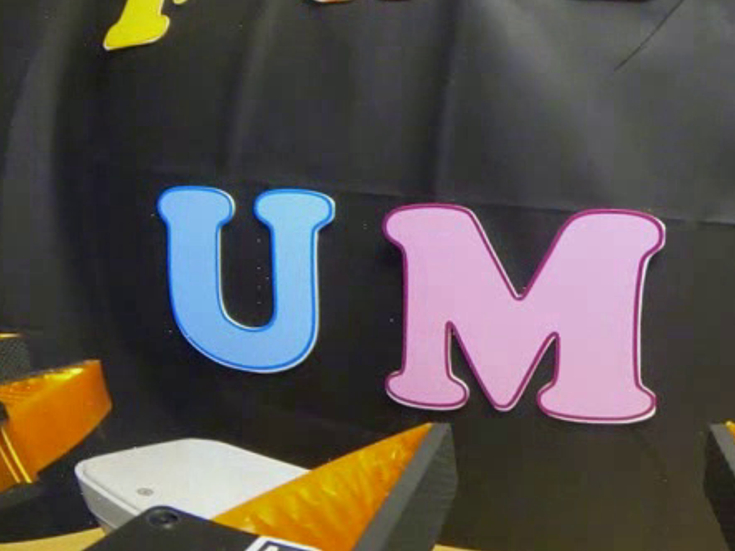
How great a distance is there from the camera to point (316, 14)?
2.434ft

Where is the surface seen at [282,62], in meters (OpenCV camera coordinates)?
(-0.155, -0.359, 0.758)

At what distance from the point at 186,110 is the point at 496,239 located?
54.3cm

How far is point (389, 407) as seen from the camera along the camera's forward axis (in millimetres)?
735

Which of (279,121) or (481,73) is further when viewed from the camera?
(279,121)

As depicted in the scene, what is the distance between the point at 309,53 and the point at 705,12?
1.945ft

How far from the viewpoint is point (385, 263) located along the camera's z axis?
2.350 feet

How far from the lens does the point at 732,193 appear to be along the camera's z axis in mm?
523

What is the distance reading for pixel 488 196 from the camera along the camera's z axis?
64.7cm

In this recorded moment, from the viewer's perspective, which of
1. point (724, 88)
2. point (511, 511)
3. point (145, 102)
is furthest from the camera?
point (145, 102)

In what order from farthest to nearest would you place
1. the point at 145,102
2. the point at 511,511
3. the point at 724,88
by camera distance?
the point at 145,102 > the point at 511,511 > the point at 724,88

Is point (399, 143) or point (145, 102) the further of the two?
point (145, 102)

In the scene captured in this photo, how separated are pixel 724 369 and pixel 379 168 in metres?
0.552

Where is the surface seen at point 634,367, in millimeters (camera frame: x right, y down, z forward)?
(322, 140, 587)

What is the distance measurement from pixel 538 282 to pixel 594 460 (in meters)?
0.290

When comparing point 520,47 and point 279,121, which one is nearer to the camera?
point 520,47

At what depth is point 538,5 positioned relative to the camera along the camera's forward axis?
0.607 m

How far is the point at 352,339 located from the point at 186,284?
0.980 feet

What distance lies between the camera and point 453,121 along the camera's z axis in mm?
660

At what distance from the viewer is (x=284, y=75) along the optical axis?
2.496 ft

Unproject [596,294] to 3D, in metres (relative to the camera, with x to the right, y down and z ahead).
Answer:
(0.276, 0.030, 0.597)

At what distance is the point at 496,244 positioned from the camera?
0.647 m

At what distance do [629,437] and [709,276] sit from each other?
266mm
